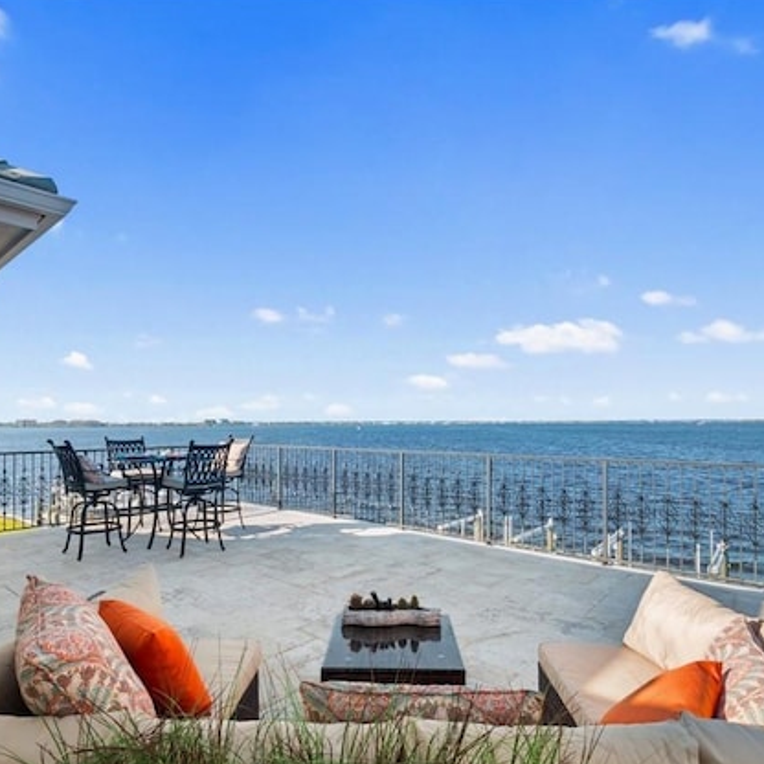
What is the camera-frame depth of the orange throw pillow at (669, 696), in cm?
134.5
